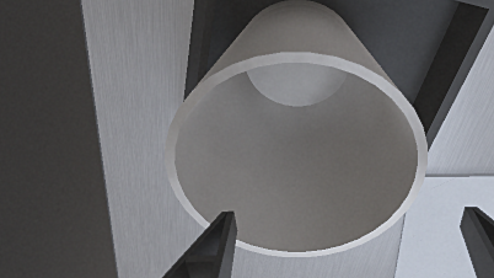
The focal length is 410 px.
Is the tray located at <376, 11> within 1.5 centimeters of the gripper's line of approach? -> No
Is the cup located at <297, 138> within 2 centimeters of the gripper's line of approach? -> No
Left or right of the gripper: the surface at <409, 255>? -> Right
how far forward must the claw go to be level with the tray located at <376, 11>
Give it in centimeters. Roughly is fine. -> 10 centimeters
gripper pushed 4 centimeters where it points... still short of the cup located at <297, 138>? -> Yes
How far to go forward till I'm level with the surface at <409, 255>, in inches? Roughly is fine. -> 4 inches
